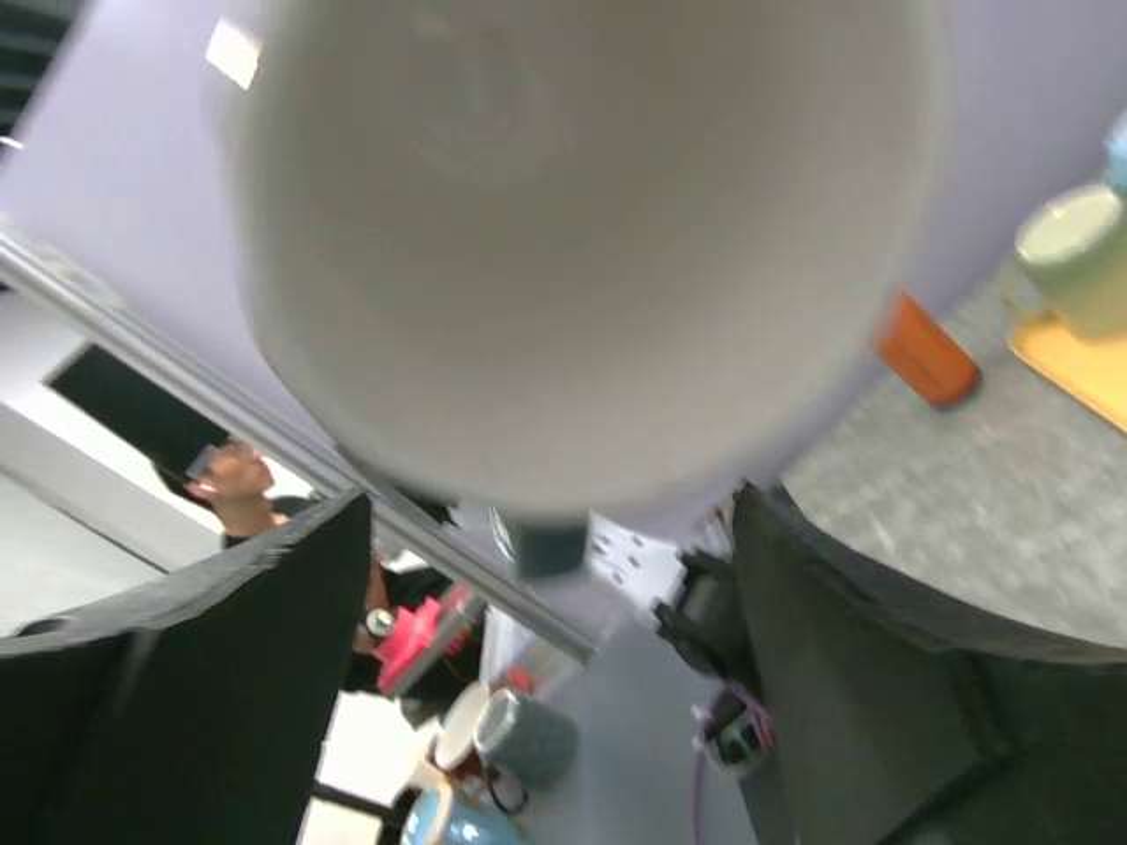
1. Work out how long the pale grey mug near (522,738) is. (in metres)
about 0.117 m
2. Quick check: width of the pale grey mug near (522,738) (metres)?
about 0.081 m
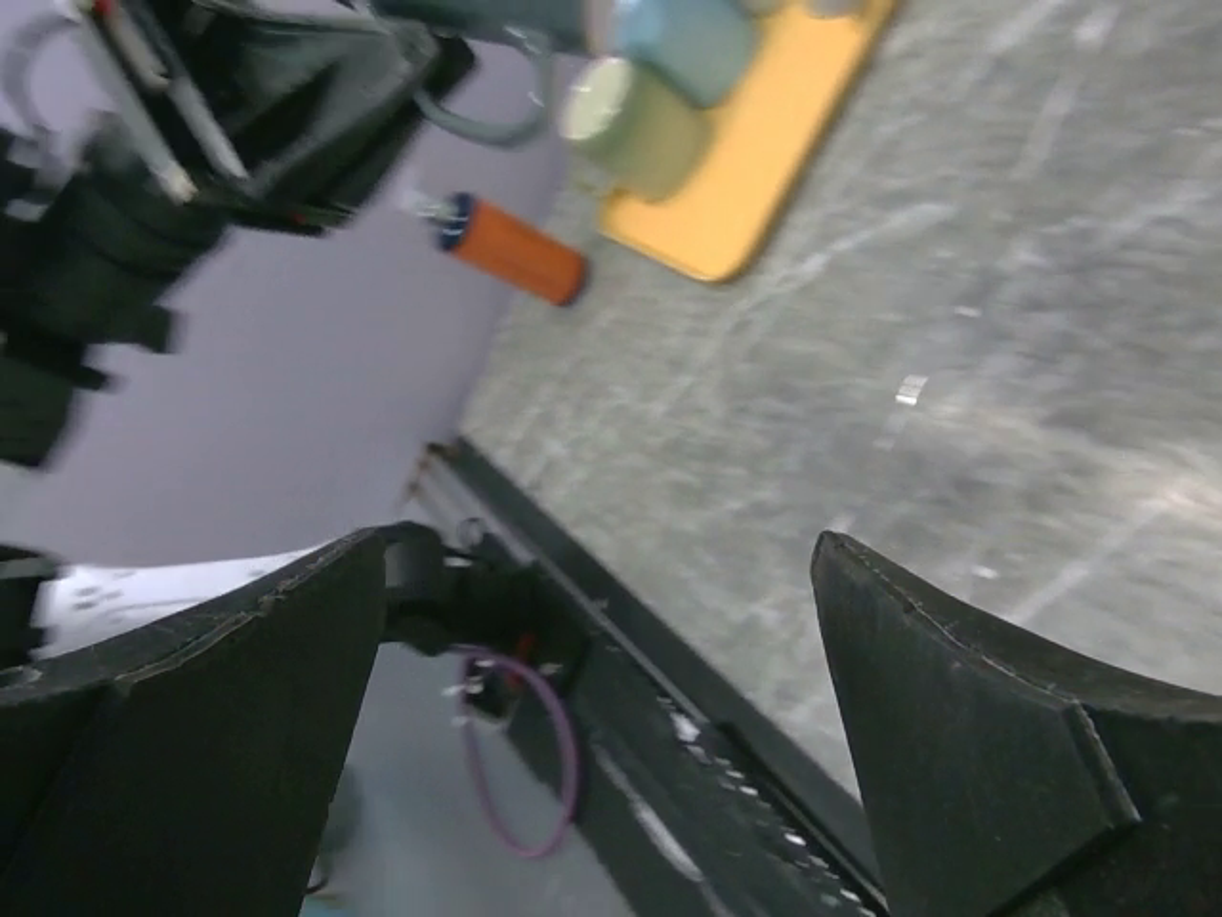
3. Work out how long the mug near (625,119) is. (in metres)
about 0.121 m
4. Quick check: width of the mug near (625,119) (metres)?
about 0.081 m
